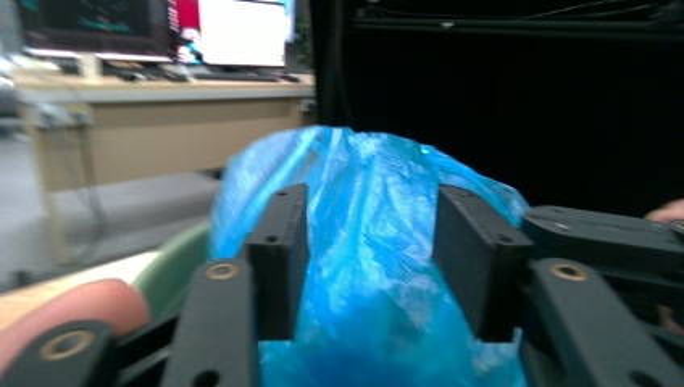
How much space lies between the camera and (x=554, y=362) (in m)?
0.063

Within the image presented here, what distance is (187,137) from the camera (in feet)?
5.331

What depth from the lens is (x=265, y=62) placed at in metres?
2.108

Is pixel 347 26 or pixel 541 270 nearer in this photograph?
pixel 541 270

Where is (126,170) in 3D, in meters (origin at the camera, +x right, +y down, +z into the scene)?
(-0.916, -0.100, 1.482)

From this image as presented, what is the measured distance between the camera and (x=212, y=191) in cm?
230.6

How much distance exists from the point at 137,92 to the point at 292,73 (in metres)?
1.011

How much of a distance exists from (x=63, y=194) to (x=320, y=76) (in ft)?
3.859

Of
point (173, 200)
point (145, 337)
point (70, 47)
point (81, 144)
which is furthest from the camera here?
point (173, 200)

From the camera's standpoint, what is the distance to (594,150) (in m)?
0.990

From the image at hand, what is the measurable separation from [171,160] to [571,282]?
5.758ft

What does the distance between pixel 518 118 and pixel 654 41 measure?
364 millimetres

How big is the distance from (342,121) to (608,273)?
5.206ft

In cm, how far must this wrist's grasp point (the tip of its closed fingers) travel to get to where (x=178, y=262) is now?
13.7

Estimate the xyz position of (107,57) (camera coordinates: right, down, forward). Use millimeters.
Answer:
(-1118, -651, 1654)

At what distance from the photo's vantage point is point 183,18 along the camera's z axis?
1.845 metres

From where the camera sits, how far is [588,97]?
0.958 m

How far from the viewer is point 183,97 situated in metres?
1.540

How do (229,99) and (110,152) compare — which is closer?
(110,152)

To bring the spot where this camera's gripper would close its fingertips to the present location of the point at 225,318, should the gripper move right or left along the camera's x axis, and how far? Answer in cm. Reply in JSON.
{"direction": "left", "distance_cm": 2.9}

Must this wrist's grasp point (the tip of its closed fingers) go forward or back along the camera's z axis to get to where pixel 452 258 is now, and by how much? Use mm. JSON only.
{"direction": "back", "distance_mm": 19}

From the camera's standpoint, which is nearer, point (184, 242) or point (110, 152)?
point (184, 242)

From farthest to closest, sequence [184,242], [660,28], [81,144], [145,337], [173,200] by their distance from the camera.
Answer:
[173,200]
[81,144]
[660,28]
[184,242]
[145,337]

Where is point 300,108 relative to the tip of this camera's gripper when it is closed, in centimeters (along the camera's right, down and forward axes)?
(-24.4, -49.4, 189.3)

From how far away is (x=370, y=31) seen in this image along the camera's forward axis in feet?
4.626

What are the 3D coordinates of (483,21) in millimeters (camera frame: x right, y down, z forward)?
(437, -532, 1076)
